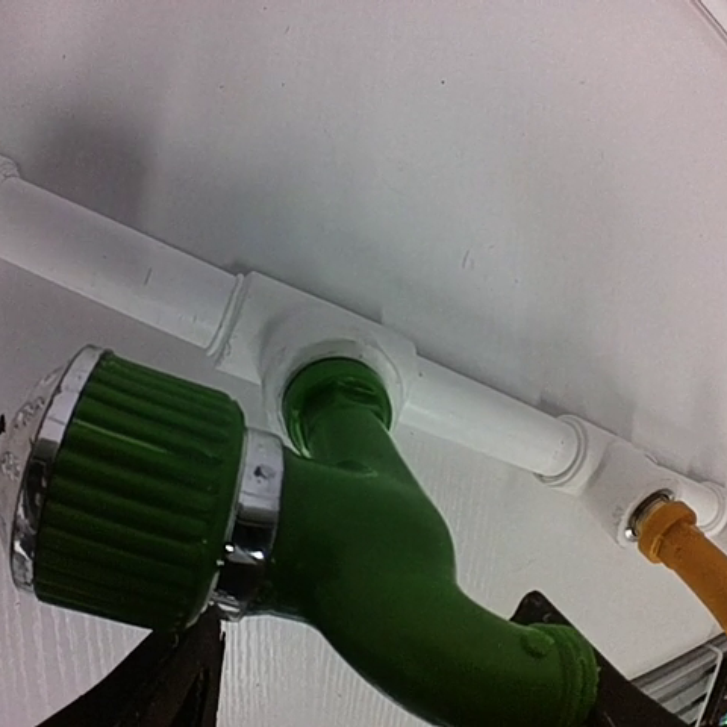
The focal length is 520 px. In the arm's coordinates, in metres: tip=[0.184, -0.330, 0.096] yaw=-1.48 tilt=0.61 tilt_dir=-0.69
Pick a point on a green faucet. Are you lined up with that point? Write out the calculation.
Green faucet: pixel (355, 529)
Spot straight below the gripper: (371, 615)
Offset right in the picture ~ -0.008 m
Offset up in the picture ~ 0.024 m
Picture right, in the arm's axes = (cos(yaw), sin(yaw)) = (cos(-1.48), sin(-1.48)) = (0.091, -0.996)
Picture up, in the arm's axes = (-sin(yaw), cos(yaw)) = (0.996, 0.091)
Move = offset right * picture right + offset up * picture up = -0.008 * (0.091, -0.996) + 0.024 * (0.996, 0.091) = (0.023, 0.010) m
Target = tip + move = (0.184, -0.330) + (0.023, 0.010) = (0.207, -0.320) m
Distance to move = sqrt(0.023**2 + 0.010**2) = 0.025 m
Lined up (within 0.02 m)? 0.025 >= 0.02, so no
